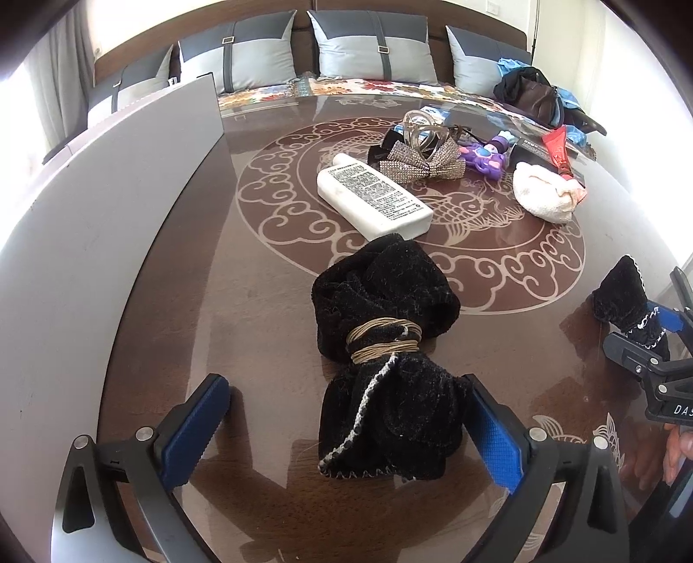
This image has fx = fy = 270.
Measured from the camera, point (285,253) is 6.3in away.
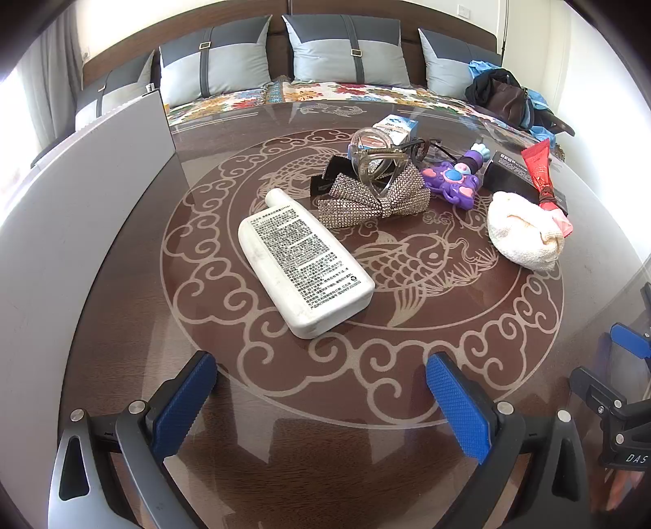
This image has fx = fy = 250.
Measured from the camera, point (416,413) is 3.9in away.
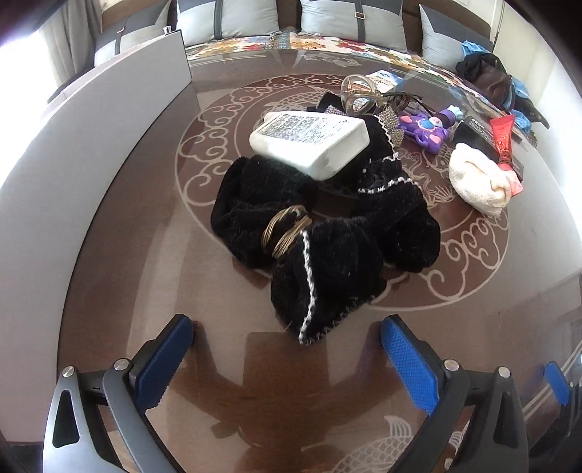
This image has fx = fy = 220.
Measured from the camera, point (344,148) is 4.2in away.
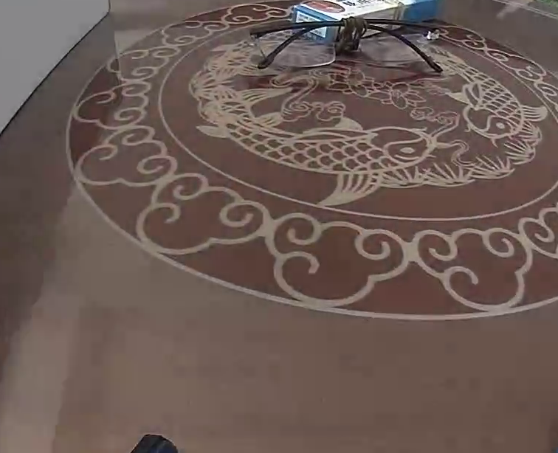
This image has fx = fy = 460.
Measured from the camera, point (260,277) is 6.7in away.
